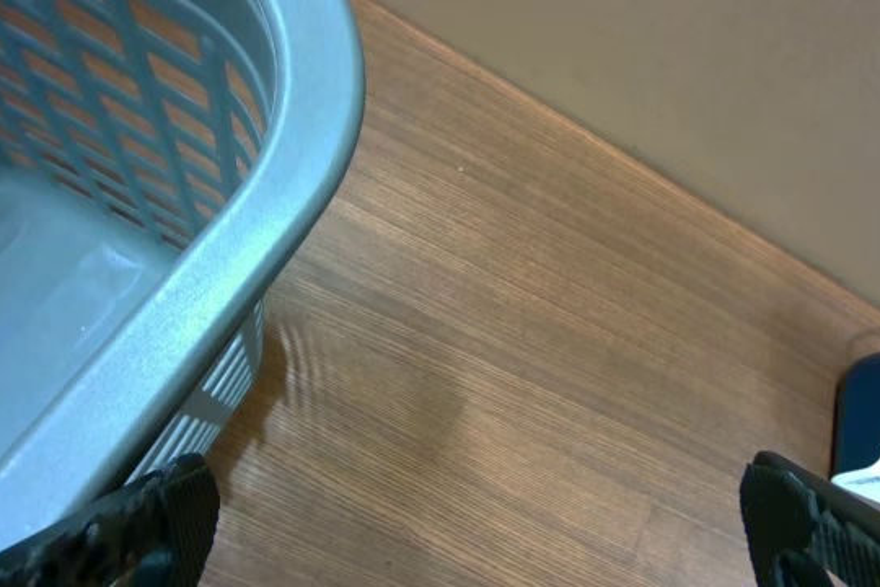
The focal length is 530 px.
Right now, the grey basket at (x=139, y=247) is 34.9 cm from the gripper tips.
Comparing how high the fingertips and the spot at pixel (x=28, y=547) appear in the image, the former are higher.
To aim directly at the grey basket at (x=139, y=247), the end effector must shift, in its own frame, down.
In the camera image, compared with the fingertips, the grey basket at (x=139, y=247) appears higher.
